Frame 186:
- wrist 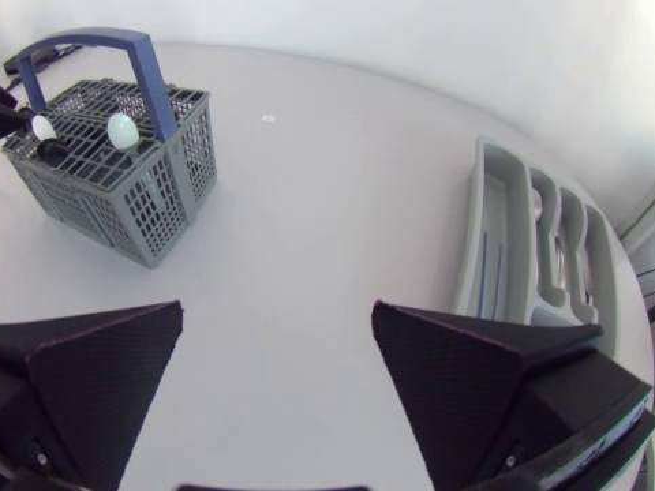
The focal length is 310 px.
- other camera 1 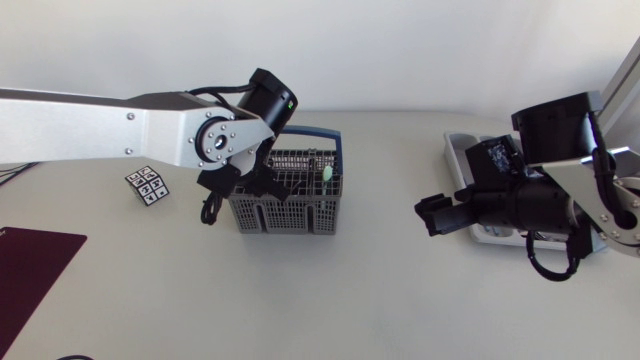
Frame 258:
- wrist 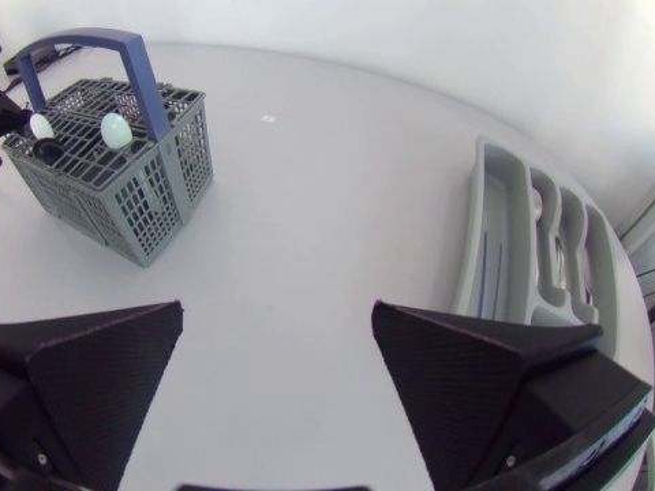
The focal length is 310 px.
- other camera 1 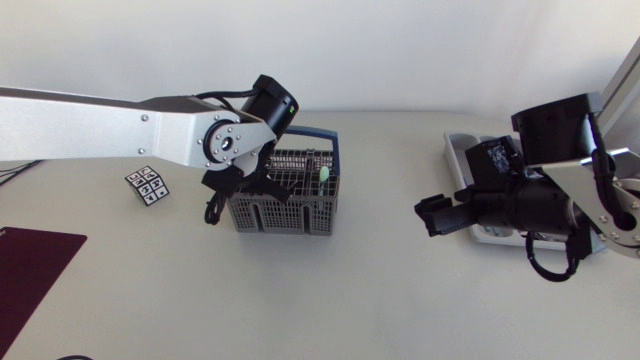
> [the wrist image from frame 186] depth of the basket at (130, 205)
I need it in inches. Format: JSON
{"result_in": 8.2}
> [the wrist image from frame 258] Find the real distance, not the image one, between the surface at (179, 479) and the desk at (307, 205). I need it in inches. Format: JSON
{"result_in": 12.1}
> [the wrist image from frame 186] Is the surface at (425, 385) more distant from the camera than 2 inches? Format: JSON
{"result": true}
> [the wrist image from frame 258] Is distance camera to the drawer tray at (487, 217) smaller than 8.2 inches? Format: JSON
{"result": false}
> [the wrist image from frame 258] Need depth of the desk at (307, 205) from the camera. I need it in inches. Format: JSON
{"result_in": 13.7}
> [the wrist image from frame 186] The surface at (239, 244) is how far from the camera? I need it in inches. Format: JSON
{"result_in": 12.1}
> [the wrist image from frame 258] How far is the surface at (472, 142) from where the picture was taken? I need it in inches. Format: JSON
{"result_in": 19.2}
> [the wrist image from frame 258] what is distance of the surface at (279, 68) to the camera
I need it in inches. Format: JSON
{"result_in": 21.1}
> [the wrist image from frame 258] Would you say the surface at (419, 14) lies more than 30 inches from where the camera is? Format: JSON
{"result": false}
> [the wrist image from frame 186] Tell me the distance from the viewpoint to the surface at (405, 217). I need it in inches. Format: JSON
{"result_in": 14.2}
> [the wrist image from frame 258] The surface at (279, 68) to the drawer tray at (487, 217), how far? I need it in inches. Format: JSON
{"result_in": 18.2}
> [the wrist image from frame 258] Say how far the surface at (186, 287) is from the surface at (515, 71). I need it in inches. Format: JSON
{"result_in": 27.6}
